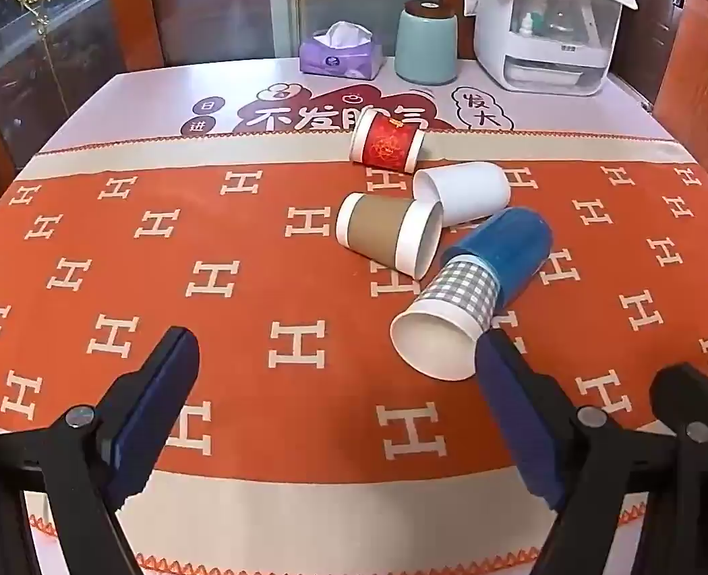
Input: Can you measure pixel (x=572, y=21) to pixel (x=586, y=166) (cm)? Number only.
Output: 30.1
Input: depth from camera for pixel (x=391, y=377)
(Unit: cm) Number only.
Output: 33.1
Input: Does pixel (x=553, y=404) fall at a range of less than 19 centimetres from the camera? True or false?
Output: True
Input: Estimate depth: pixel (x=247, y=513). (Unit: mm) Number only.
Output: 259
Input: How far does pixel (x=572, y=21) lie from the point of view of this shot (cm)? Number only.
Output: 55.0
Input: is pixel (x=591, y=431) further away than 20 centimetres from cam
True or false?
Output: False
